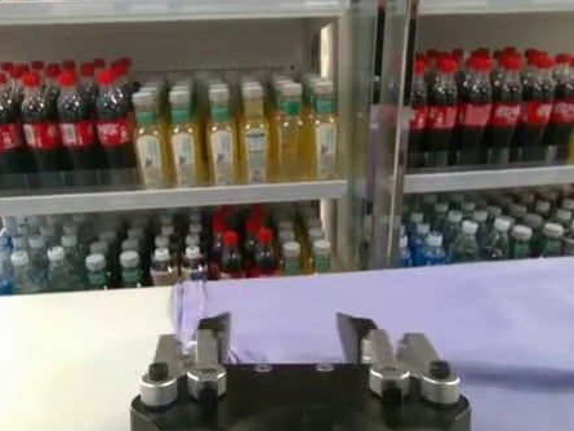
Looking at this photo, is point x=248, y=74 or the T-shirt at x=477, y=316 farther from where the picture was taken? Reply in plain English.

Point x=248, y=74 is further.

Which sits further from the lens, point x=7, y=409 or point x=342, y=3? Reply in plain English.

Looks like point x=342, y=3.

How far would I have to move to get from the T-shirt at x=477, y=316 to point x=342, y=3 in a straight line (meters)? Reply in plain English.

My estimate is 0.665 meters.

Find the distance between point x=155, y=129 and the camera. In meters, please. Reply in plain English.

I'd estimate 0.838 meters.

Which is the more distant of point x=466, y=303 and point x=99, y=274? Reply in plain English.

Point x=99, y=274 is farther.

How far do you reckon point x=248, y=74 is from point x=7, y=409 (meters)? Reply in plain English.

Roughly 0.939 meters in a straight line.

